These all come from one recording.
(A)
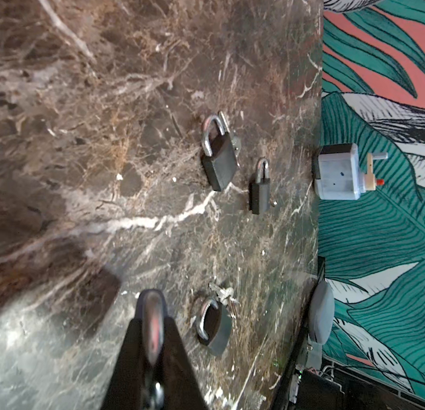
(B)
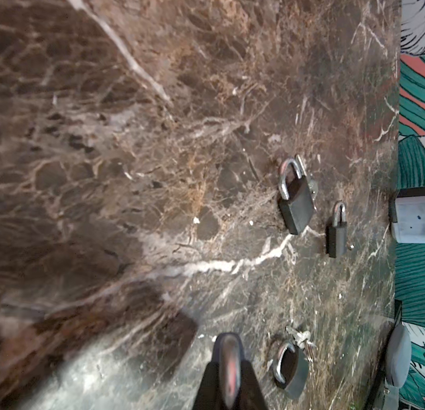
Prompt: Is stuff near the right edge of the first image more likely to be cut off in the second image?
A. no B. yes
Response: B

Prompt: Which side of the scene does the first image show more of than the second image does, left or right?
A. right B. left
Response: A

